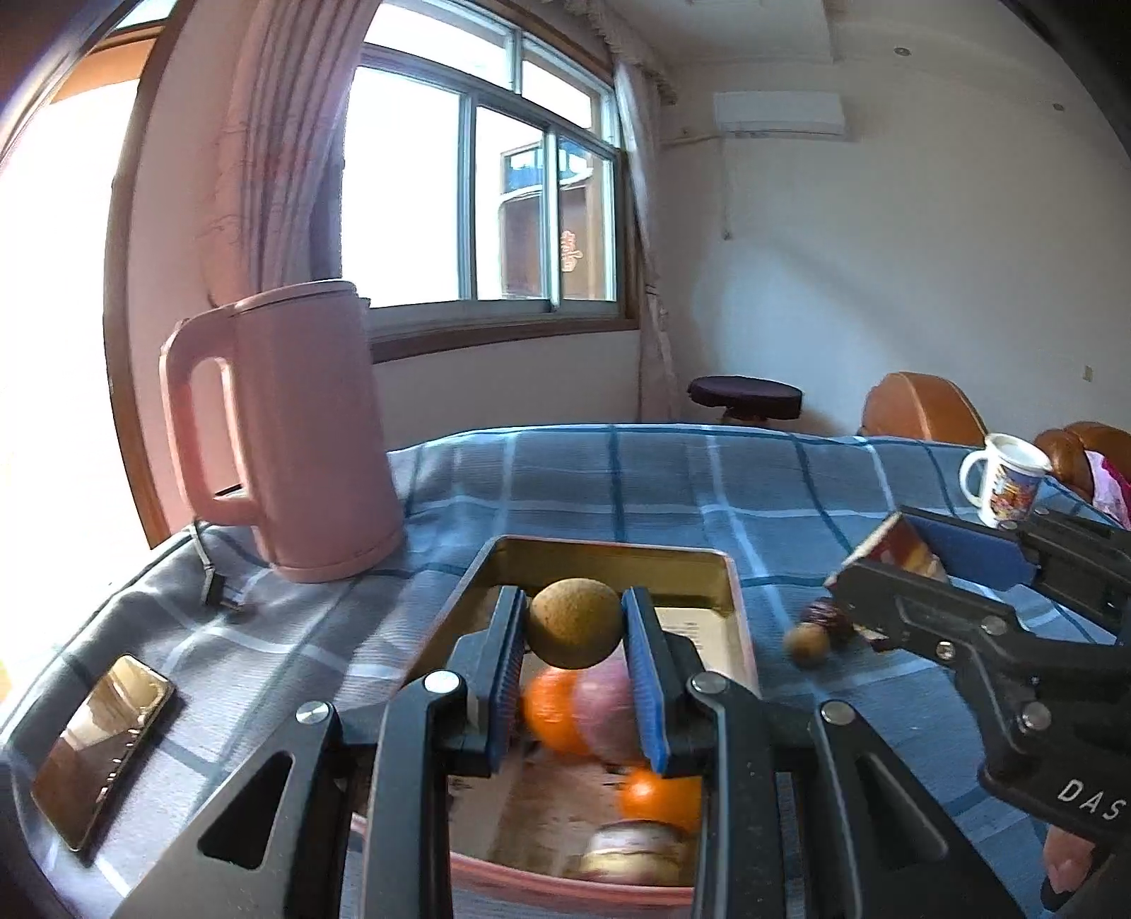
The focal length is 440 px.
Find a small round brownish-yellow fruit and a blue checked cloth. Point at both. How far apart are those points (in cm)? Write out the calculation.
Small round brownish-yellow fruit: pixel (575, 626), depth ≈ 10.6 cm
Blue checked cloth: pixel (787, 505), depth ≈ 39.1 cm
Offset across the image ≈ 21.4 cm
Depth offset = 39.1 − 10.6 = 28.5 cm
Distance = √(offset across the image² + depth offset²) = √(21.4² + 28.5²) = 35.6 cm
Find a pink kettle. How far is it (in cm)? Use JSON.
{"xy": [319, 502], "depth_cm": 29.5}
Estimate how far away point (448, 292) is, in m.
1.372
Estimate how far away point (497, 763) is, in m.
0.070
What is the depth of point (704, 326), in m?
2.482
